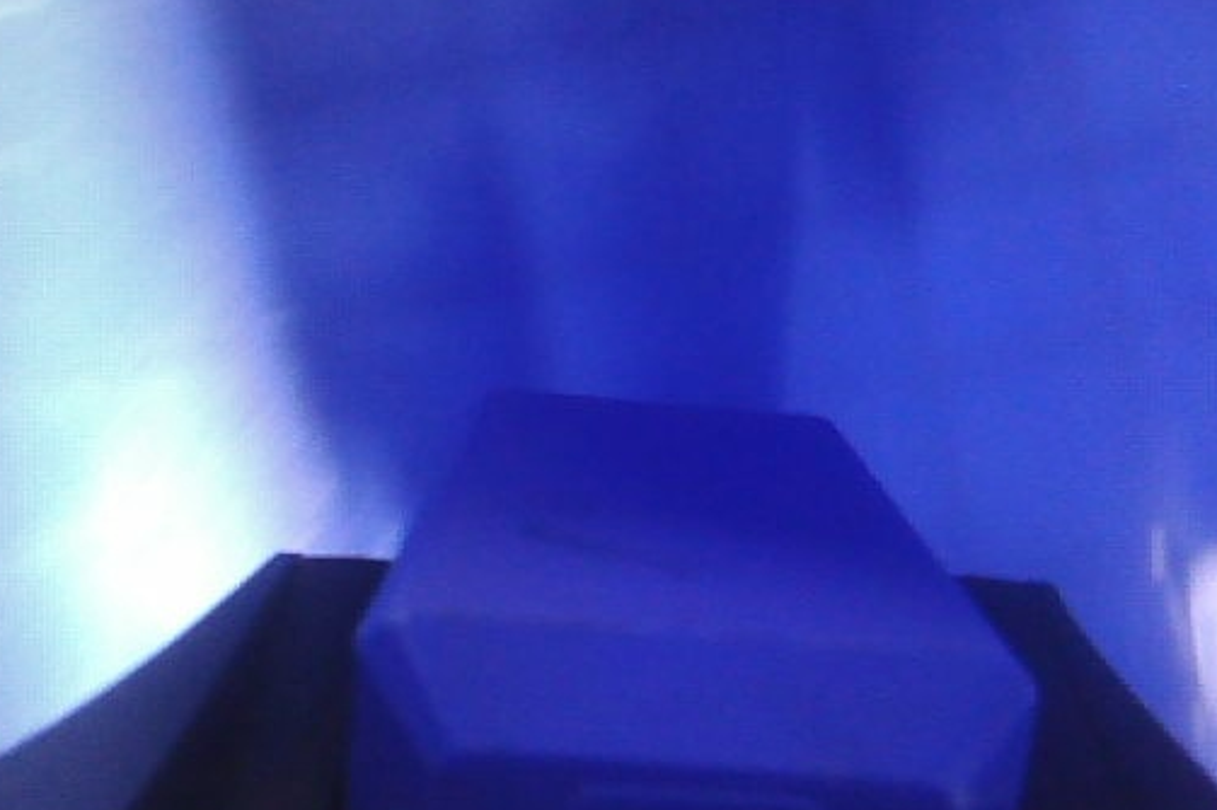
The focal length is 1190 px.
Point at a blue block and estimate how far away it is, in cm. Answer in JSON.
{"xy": [695, 731], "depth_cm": 7.4}
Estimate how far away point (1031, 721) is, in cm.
7.8
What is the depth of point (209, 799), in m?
0.082
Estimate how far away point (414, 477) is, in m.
0.178
